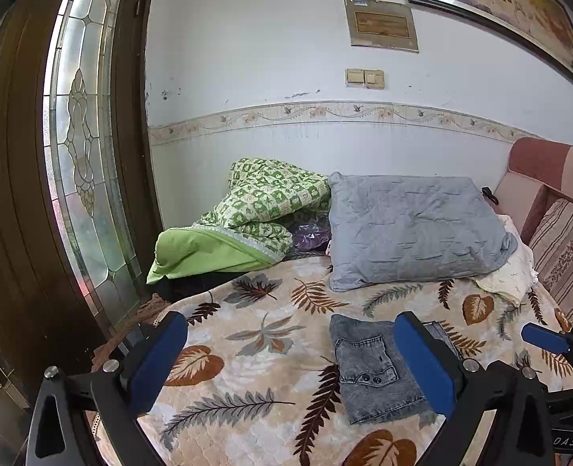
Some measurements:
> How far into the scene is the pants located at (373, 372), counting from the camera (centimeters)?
About 35.8 centimeters from the camera.
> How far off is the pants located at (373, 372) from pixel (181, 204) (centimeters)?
~118.8 centimeters
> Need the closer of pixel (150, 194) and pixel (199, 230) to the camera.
Pixel (199, 230), I think.
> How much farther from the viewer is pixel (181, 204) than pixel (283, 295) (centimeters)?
That's about 56.0 centimeters.
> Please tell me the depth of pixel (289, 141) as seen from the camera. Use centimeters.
103.8 centimeters.
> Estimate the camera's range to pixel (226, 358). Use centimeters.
Looks like 44.9 centimeters.
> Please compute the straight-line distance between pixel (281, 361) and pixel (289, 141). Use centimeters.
89.6 centimeters
